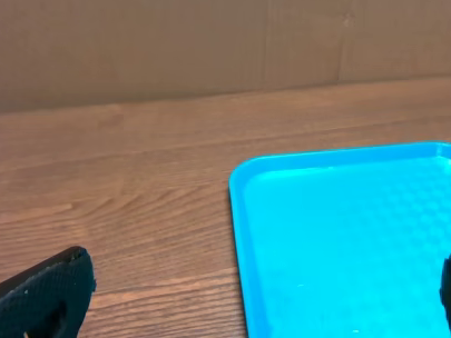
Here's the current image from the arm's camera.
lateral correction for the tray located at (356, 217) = right
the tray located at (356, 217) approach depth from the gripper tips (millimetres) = 215
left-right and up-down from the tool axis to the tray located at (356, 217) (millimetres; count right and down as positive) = 88, 153
